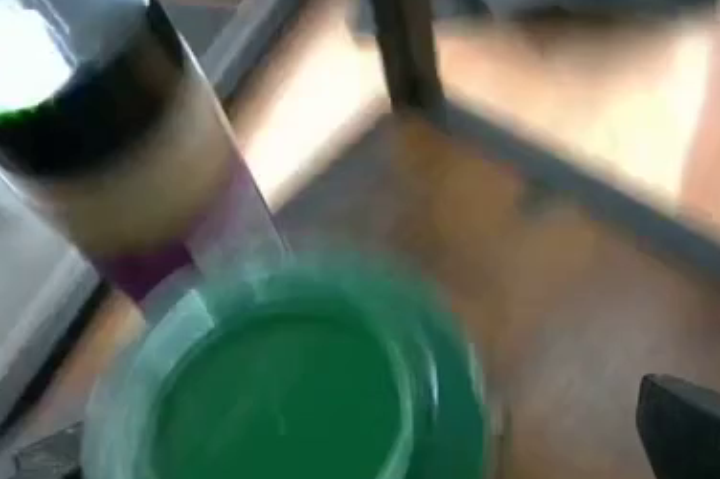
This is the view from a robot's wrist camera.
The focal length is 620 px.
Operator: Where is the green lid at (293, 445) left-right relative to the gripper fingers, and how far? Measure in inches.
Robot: 0.7 in left or so.
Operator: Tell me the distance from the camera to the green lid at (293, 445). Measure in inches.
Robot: Estimated at 2.5 in.
